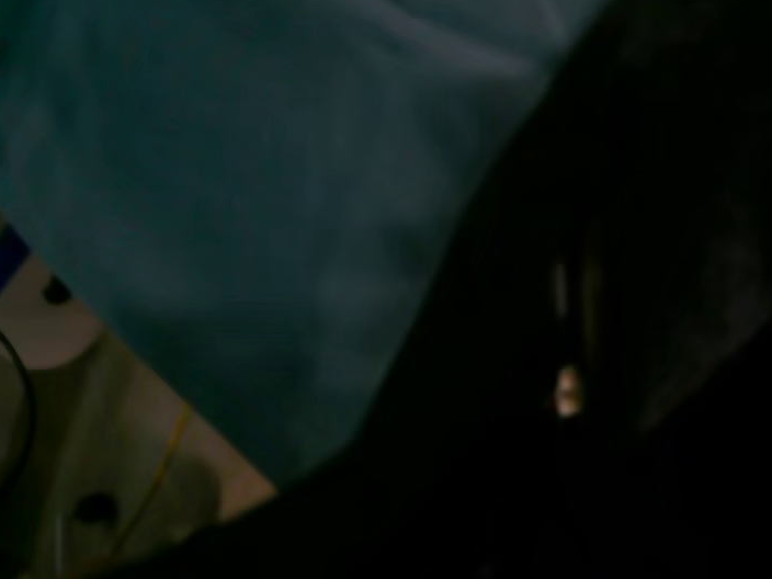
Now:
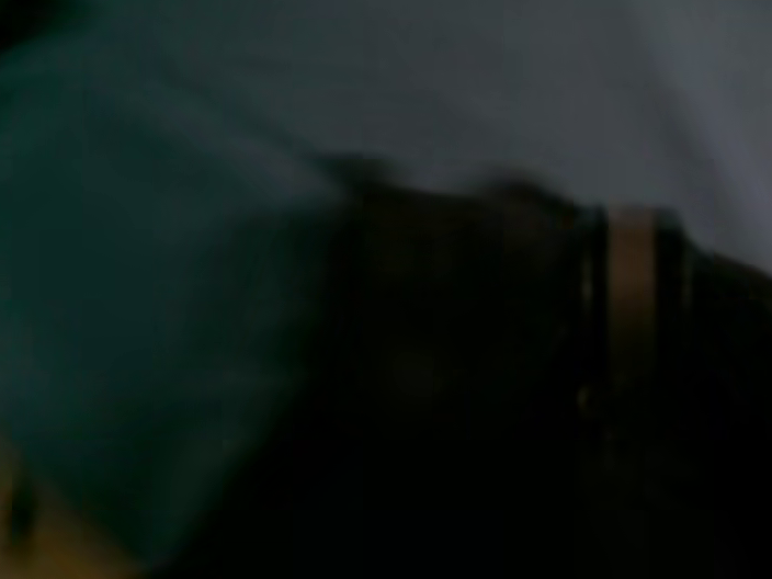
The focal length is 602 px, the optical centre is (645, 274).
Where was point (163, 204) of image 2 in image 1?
[278, 58]
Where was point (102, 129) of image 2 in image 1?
out of view
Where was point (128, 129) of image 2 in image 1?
out of view
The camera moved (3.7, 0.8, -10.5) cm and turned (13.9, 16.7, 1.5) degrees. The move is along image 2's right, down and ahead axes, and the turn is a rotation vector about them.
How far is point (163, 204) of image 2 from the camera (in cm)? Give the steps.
In image 1: (278, 58)
Lens distortion: small
Corrected for the turn = (278, 58) rotated by (-13.9, -16.7, -1.5) degrees = (7, 192)
Parallax in x = 7 - 163 = -156 px
Pixels from centre = 7 - 645 = -638 px
Depth = (focal length × move right - pixels from centre × move ahead) / parallax = (602 × 3.7 - (-638) × (-10.5)) / (-156) = (2227.4 - 6699) / (-156) = -4471.6 / (-156) = 28.7 cm
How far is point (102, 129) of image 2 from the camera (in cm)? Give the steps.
In image 1: out of view, so can't triangulate
Depth by eye ≈ 30.5 cm
